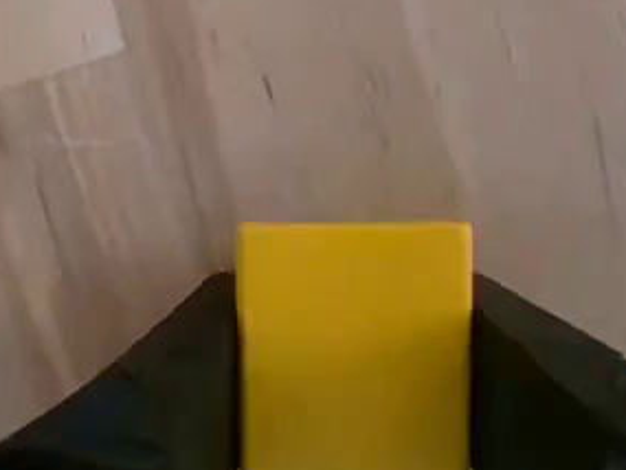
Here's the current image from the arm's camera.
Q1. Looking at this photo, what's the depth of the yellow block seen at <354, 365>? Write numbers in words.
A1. ninety millimetres

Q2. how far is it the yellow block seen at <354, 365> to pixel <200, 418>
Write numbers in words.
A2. twenty-five millimetres

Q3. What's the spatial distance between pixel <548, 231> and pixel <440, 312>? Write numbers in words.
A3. twenty-seven millimetres

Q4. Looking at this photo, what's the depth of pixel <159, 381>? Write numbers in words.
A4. seventy-one millimetres

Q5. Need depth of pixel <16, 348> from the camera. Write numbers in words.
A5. one hundred eleven millimetres

